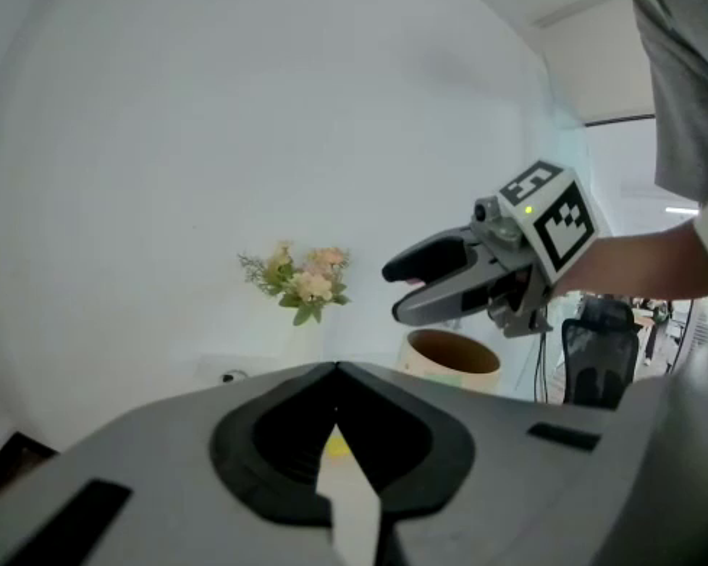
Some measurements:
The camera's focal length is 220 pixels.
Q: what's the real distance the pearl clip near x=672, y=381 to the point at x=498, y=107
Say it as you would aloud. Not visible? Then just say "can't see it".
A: can't see it
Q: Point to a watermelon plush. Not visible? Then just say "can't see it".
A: can't see it
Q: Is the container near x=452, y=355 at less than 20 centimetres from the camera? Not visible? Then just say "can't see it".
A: Nope
